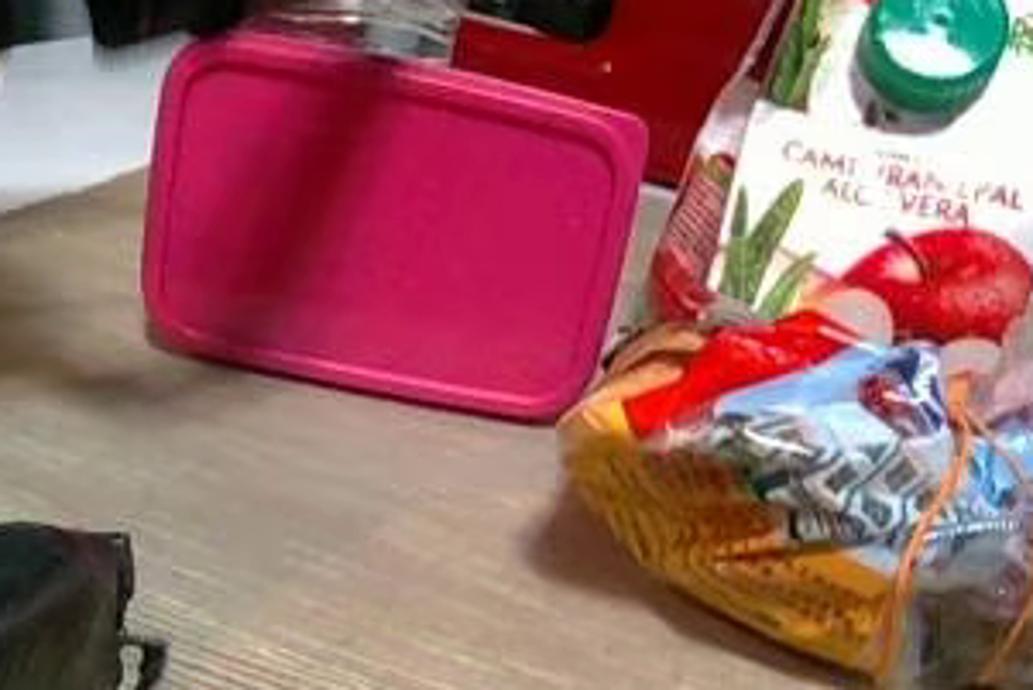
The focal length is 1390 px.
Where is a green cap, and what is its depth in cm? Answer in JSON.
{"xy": [938, 29], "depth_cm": 27.7}
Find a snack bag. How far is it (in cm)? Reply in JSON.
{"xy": [880, 180], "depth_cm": 28.4}
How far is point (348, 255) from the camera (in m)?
0.27
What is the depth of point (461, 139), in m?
0.26
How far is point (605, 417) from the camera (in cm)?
19.6
